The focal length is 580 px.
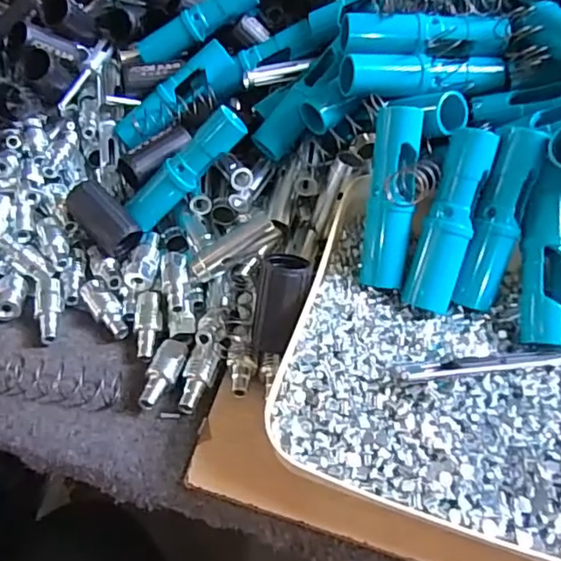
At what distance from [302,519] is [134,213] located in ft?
0.88

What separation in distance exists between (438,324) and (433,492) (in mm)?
113

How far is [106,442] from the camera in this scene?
0.37 meters

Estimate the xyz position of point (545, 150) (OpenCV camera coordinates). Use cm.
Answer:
(16.5, -8.2, 37.8)

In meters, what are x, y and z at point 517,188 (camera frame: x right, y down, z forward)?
(0.150, -0.059, 0.384)

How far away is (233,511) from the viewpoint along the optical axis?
0.36 meters

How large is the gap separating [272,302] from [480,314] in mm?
140

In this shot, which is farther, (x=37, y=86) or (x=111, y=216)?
(x=37, y=86)

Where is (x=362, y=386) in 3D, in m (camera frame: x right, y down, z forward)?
(0.047, 0.062, 0.351)

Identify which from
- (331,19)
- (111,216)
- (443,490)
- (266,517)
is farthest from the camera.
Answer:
(331,19)

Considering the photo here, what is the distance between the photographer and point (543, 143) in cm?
37.6

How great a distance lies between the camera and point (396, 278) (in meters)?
0.40

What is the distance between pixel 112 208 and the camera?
17.21 inches

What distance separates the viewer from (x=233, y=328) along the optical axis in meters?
0.41

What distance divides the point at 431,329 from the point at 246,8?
1.095ft

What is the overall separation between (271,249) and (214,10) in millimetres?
230

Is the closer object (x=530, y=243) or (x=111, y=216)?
(x=530, y=243)

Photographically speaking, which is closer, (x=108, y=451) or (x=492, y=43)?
(x=108, y=451)

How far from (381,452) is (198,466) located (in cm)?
11.4

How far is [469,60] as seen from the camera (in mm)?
431

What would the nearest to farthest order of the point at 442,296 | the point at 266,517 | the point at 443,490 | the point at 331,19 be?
the point at 443,490 < the point at 266,517 < the point at 442,296 < the point at 331,19

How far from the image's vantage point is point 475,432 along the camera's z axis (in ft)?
1.12

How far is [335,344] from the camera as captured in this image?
368 millimetres
